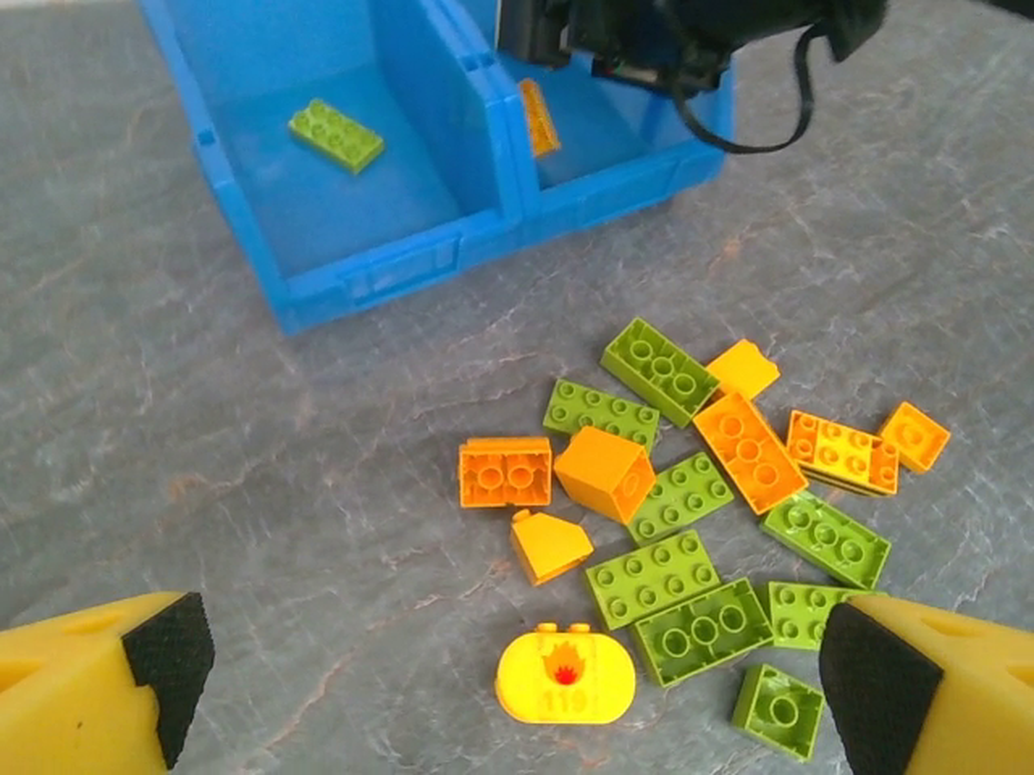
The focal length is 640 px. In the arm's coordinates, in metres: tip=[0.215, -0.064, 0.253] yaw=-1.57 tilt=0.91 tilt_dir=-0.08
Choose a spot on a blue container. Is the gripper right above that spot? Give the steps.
Blue container: pixel (454, 197)
Where the gripper would land: (473, 675)
Gap right in the picture ~ -0.020 m
Gap up in the picture ~ 0.297 m
Picture right, in the arm's axes = (cos(yaw), sin(yaw)) = (cos(-1.57), sin(-1.57)) = (0.001, -1.000)
Picture up, in the arm's axes = (-sin(yaw), cos(yaw)) = (1.000, 0.001)
Move = gap right * picture right + gap up * picture up = -0.020 * (0.001, -1.000) + 0.297 * (1.000, 0.001) = (0.297, 0.020) m
New position = tip + move = (0.215, -0.064) + (0.297, 0.020) = (0.512, -0.044) m
Length of the move = sqrt(0.297**2 + 0.020**2) = 0.298 m
Lined up (within 0.02 m)? 0.298 >= 0.02, so no
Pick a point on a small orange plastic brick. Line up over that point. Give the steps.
Small orange plastic brick: pixel (605, 472)
Where the gripper would land: (473, 675)
Gap right in the picture ~ 0.063 m
Gap up in the picture ~ 0.093 m
Picture right, in the arm's axes = (cos(yaw), sin(yaw)) = (cos(-1.57), sin(-1.57)) = (0.001, -1.000)
Picture up, in the arm's axes = (-sin(yaw), cos(yaw)) = (1.000, 0.001)
Move = gap right * picture right + gap up * picture up = 0.063 * (0.001, -1.000) + 0.093 * (1.000, 0.001) = (0.093, -0.063) m
New position = tip + move = (0.215, -0.064) + (0.093, -0.063) = (0.308, -0.127) m
Length of the move = sqrt(0.093**2 + (-0.063)**2) = 0.112 m
Lined up before moving (within 0.02 m)? 0.112 >= 0.02, so no
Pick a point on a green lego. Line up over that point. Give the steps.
Green lego: pixel (648, 580)
Where the gripper would land: (473, 675)
Gap right in the picture ~ 0.087 m
Gap up in the picture ~ 0.044 m
Picture right, in the arm's axes = (cos(yaw), sin(yaw)) = (cos(-1.57), sin(-1.57)) = (0.001, -1.000)
Picture up, in the arm's axes = (-sin(yaw), cos(yaw)) = (1.000, 0.001)
Move = gap right * picture right + gap up * picture up = 0.087 * (0.001, -1.000) + 0.044 * (1.000, 0.001) = (0.044, -0.087) m
New position = tip + move = (0.215, -0.064) + (0.044, -0.087) = (0.259, -0.151) m
Length of the move = sqrt(0.044**2 + (-0.087)**2) = 0.097 m
Lined up before moving (within 0.02 m)? 0.097 >= 0.02, so no
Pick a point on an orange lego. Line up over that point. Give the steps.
Orange lego: pixel (734, 428)
Where the gripper would land: (473, 675)
Gap right in the picture ~ 0.144 m
Gap up in the picture ~ 0.128 m
Picture right, in the arm's axes = (cos(yaw), sin(yaw)) = (cos(-1.57), sin(-1.57)) = (0.001, -1.000)
Picture up, in the arm's axes = (-sin(yaw), cos(yaw)) = (1.000, 0.001)
Move = gap right * picture right + gap up * picture up = 0.144 * (0.001, -1.000) + 0.128 * (1.000, 0.001) = (0.128, -0.144) m
New position = tip + move = (0.215, -0.064) + (0.128, -0.144) = (0.343, -0.208) m
Length of the move = sqrt(0.128**2 + (-0.144)**2) = 0.193 m
Lined up before moving (within 0.02 m)? 0.193 >= 0.02, so no
